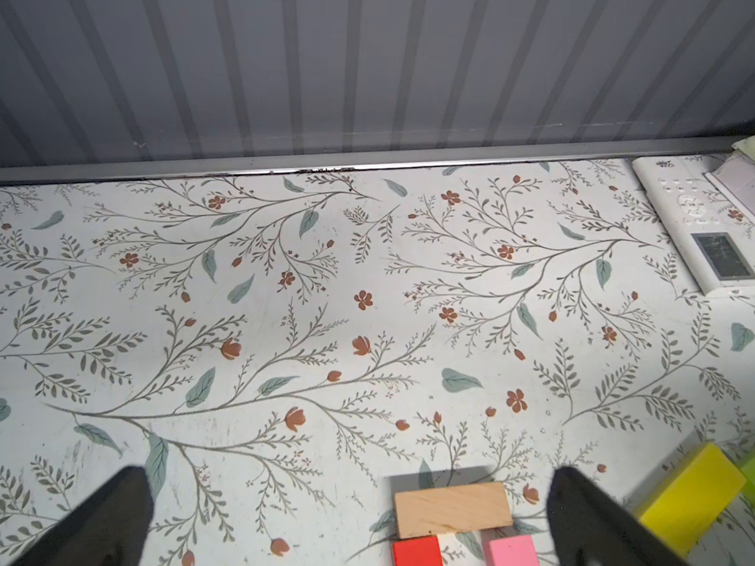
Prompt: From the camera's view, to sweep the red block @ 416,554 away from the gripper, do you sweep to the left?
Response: no

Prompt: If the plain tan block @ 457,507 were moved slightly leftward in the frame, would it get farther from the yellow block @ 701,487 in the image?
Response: yes

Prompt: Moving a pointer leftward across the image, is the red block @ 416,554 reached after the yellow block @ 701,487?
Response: yes

